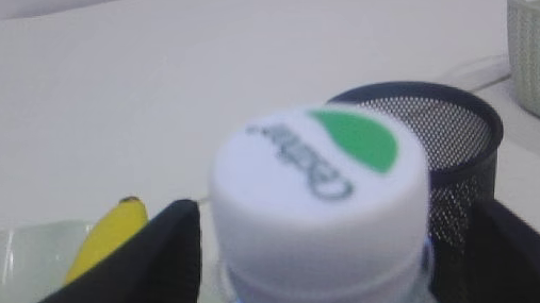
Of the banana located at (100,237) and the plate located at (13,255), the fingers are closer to the banana.
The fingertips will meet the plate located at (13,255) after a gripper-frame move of 6.0 inches to the left, 3.6 inches down and 4.3 inches forward.
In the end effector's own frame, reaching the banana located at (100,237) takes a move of 3.8 inches to the left, 2.5 inches down and 3.4 inches forward.
